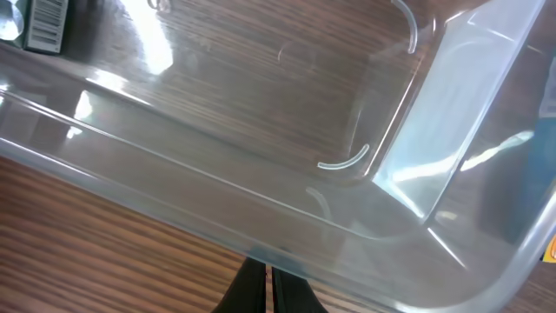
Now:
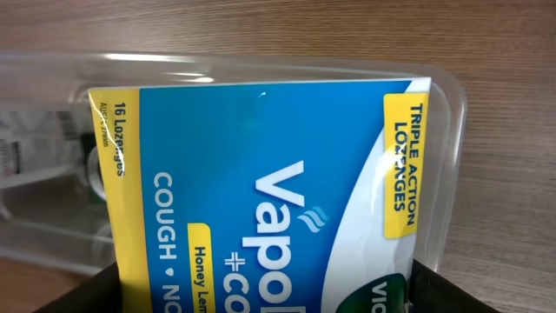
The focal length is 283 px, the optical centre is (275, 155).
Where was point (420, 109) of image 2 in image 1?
moved
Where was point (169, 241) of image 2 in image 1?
moved
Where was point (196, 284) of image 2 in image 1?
out of view
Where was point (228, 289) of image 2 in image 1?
out of view
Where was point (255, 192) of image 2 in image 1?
moved
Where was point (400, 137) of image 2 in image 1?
moved
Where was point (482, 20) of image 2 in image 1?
out of view
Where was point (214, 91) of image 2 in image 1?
moved
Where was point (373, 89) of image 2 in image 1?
moved
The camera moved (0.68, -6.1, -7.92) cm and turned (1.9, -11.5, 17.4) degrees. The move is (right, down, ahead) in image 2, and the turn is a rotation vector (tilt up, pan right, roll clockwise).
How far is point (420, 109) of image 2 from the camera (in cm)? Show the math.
In image 1: it moved, so can't triangulate
Depth ≈ 6.6 cm
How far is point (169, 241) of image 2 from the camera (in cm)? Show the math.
In image 1: it moved, so can't triangulate
Depth ≈ 6.7 cm
